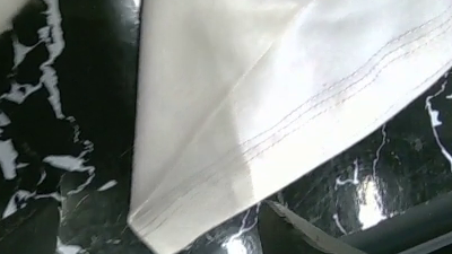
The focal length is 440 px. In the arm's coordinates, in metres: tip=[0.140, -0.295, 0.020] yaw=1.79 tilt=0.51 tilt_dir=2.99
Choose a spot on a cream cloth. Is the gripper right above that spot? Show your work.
Cream cloth: at (309, 7)
Spot straight below the gripper: (152, 201)
Gap right in the picture ≈ 0.051 m
Gap up in the picture ≈ 0.067 m
Picture right, in the arm's axes = (cos(yaw), sin(yaw)) = (cos(1.79), sin(1.79)) = (-0.217, 0.976)
Picture up, in the arm's axes = (-sin(yaw), cos(yaw)) = (-0.976, -0.217)
Move = gap right × picture right + gap up × picture up = 0.051 × (-0.217, 0.976) + 0.067 × (-0.976, -0.217) = (-0.076, 0.035) m
New position = tip + move = (0.140, -0.295) + (-0.076, 0.035) = (0.064, -0.260) m
Length of the move = √((-0.076)² + 0.035²) = 0.084 m
Lined up (within 0.02 m)? 0.084 ≥ 0.02, so no
